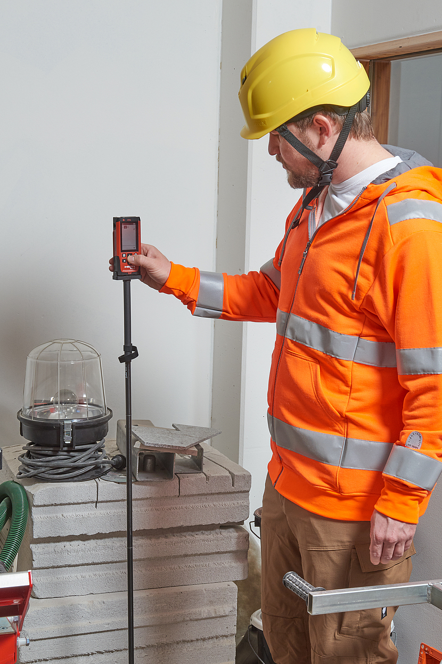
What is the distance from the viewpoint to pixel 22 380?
9.73 ft

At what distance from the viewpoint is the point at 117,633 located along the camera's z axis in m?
2.39

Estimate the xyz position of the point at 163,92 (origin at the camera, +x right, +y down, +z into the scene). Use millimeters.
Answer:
(-222, -917, 3057)

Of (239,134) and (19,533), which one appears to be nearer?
(19,533)

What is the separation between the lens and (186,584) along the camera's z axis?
248 cm

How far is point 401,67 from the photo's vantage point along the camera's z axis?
268 centimetres

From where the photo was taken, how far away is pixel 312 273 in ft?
6.07

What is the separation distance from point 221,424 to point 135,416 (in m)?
0.36

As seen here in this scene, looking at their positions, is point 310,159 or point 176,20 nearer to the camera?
point 310,159

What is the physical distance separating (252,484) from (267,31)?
1715 millimetres

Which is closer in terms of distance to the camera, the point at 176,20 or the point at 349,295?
the point at 349,295

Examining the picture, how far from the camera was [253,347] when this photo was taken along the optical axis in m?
3.02

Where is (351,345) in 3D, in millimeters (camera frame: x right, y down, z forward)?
(294, 30, 1766)

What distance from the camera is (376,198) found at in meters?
1.75

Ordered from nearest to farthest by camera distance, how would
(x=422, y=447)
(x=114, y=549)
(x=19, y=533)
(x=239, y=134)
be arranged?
(x=422, y=447)
(x=19, y=533)
(x=114, y=549)
(x=239, y=134)

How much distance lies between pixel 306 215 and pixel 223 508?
1.00 meters

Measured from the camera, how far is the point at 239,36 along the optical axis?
117 inches

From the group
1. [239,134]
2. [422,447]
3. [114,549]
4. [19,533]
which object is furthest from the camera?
[239,134]

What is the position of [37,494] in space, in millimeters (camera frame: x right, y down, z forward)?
(-532, 470, 2269)

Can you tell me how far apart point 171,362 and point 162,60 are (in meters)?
1.17

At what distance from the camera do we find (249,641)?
2696 millimetres

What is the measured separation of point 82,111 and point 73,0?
0.38 metres

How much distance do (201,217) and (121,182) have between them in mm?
358
